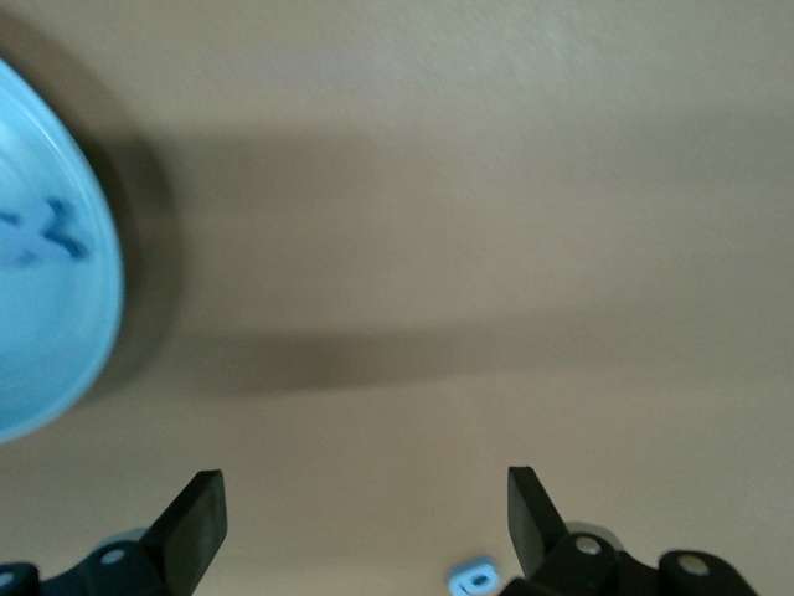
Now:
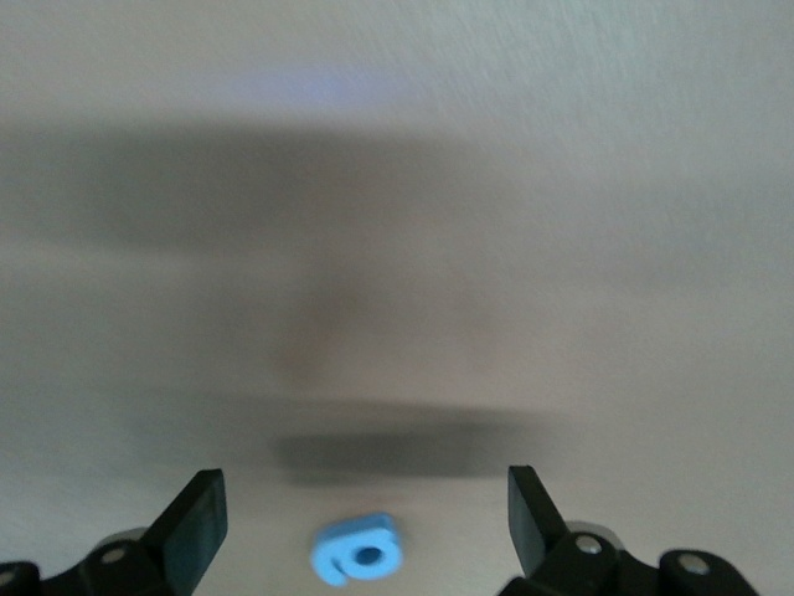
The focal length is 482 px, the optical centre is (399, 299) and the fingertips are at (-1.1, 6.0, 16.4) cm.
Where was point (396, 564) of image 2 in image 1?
[495, 583]
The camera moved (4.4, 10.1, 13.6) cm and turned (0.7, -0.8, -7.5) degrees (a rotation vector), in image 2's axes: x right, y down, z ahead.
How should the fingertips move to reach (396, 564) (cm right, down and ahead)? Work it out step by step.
Match in image 1: (495, 583)
Lens distortion: small
Corrected for the turn = (495, 583) rotated by (-0.7, 0.8, 7.5) degrees = (464, 602)
Parallax in x = 464 − 396 = 68 px
Pixels from centre = 464 − 399 = 65 px
Depth = (focal length × move right − pixels from centre × move ahead) ÷ parallax = (482 × 4.4 − 65 × 13.6) ÷ 68 = (2120.8 − 884) ÷ 68 = 1236.8 ÷ 68 = 18.2 cm
Right of the camera = (x − centre x) × depth ÷ focal length = (396 − 399) × 18.2 ÷ 482 = -0.1 cm
Down from the camera = (y − centre y) × depth ÷ focal length = (564 − 299) × 18.2 ÷ 482 = 10.0 cm
Offset = (right, down, depth) − fingertips = (-0.1, 10.0, 18.2) − (-1.1, 6.0, 16.4) = (1.0, 4.0, 1.8) cm
Between the fingers? no
